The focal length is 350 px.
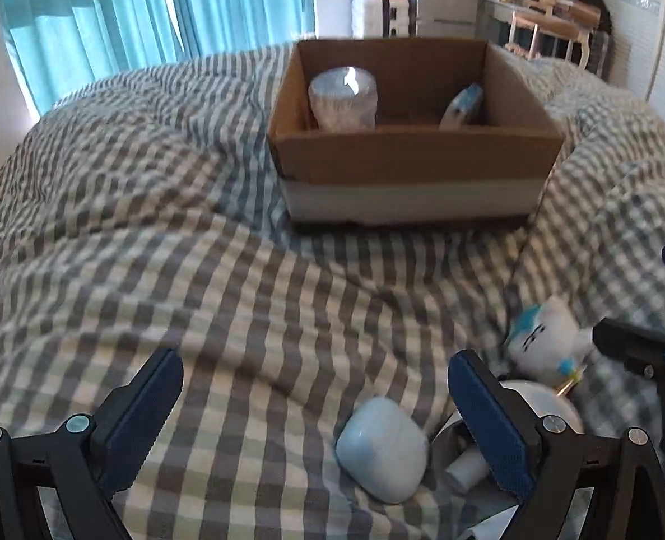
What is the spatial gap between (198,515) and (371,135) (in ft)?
0.717

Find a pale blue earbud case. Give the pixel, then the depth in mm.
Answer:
(382, 448), 142 mm

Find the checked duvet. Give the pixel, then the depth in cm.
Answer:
(216, 277), 18.9 cm

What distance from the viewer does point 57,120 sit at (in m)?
0.362

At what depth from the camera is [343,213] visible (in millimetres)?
268

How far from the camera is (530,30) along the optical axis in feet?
4.674

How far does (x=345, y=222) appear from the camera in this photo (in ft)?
0.911

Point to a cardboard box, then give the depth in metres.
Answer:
[418,152], 0.215 metres

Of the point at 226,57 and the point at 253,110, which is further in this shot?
the point at 226,57

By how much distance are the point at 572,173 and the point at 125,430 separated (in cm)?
39.5

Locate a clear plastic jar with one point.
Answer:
[343, 98]

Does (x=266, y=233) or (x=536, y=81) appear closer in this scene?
(x=266, y=233)

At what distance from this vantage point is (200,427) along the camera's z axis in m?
0.124

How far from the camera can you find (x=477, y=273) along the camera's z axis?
266 millimetres

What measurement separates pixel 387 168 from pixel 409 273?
0.085 m

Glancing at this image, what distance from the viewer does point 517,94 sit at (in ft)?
0.849

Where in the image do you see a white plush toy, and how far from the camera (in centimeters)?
[549,335], 17.2 centimeters

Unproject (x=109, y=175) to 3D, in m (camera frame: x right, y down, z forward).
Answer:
(-0.184, -0.077, 0.234)

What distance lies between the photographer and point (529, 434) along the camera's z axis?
0.209 ft

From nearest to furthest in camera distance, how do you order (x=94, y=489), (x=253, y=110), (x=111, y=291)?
1. (x=94, y=489)
2. (x=111, y=291)
3. (x=253, y=110)

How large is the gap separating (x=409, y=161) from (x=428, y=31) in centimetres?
196.8

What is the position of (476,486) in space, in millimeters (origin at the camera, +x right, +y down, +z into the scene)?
(80, 119, 151)
